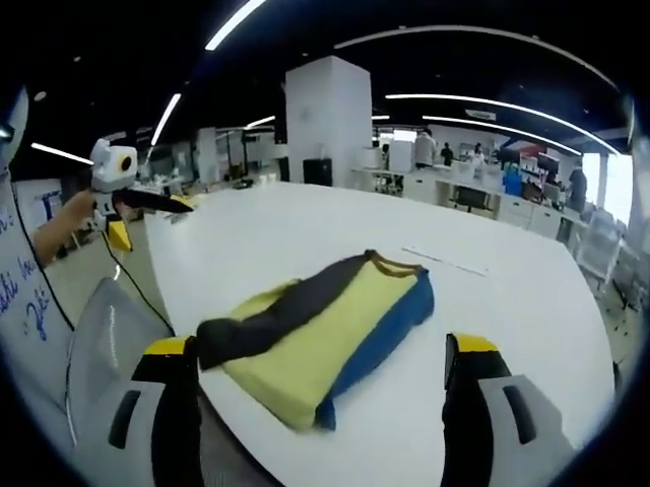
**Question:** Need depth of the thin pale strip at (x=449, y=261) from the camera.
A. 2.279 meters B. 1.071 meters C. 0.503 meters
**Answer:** C. 0.503 meters

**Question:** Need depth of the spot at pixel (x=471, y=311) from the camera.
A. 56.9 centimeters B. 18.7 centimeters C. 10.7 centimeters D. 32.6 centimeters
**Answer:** D. 32.6 centimeters

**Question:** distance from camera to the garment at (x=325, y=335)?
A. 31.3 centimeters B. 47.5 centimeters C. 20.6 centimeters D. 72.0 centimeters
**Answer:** A. 31.3 centimeters

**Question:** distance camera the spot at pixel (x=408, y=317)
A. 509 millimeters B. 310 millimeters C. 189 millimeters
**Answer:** B. 310 millimeters

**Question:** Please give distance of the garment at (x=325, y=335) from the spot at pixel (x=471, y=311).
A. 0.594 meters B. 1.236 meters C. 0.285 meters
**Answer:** C. 0.285 meters

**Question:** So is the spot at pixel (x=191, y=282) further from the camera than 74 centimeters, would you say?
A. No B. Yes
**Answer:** A. No

